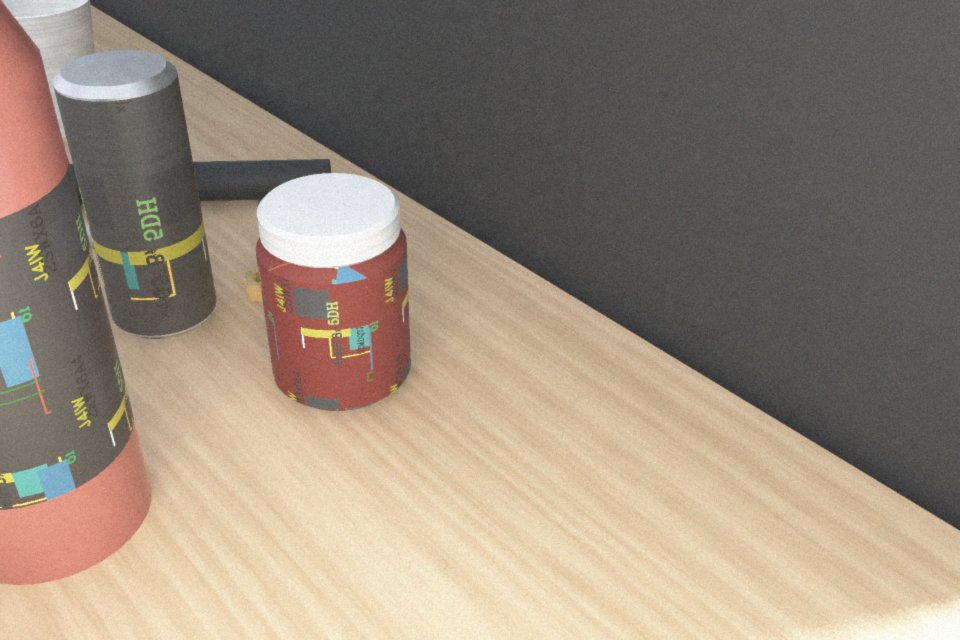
What depth does the camera see the can located at <138, 189> at? Answer in meters. Reply in plain English. Answer: Roughly 0.434 meters from the viewpoint.
How far is the jar located at <334, 290> from where the picture was taken? Answer in meters. Reply in plain English. Answer: I'd say 0.397 meters.
What distance is there between point <747, 209> and the can located at <138, 189>? Answer in meters. Reply in plain English. Answer: 0.275 meters
Could you tell me how far apart point <483, 415> and the jar located at <334, 290> really are? Answer in meters. Reply in plain English. Answer: Somewhere around 0.095 meters.
Point <880, 466> or point <98, 350>: which one is farther away from the camera? Reply in plain English. Answer: Point <880, 466>, by depth.
